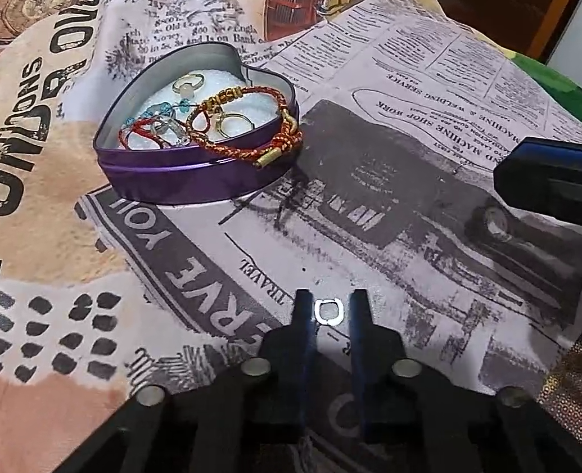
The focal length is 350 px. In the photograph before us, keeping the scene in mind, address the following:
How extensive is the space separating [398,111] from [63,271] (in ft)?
0.634

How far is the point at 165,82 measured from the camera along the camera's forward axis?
0.181 meters

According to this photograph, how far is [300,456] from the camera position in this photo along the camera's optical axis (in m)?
0.091

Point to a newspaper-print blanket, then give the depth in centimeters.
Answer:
(446, 77), 20.1 centimeters

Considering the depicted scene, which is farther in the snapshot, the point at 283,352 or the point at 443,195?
the point at 443,195

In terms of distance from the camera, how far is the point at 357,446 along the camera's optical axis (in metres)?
0.094

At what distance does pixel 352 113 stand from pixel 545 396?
0.170 m

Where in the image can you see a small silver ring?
[330,312]

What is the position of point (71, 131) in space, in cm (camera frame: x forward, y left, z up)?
(17.0, 13.4, 5.9)

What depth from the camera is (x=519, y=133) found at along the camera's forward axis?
0.166 m

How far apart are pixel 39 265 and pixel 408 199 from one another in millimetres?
168

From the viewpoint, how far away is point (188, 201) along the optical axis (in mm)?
159

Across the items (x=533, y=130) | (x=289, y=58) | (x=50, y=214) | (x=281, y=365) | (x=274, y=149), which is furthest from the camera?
(x=289, y=58)

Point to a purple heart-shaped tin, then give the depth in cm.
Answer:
[176, 181], 14.9 cm

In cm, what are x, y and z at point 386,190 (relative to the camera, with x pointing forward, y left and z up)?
(15.1, -4.3, 2.0)

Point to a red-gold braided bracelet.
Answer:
(243, 145)

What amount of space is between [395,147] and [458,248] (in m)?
0.063

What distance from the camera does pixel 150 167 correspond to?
141 millimetres

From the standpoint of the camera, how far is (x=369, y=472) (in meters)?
0.087

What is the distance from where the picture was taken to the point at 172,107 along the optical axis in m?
0.167

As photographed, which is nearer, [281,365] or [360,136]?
[281,365]
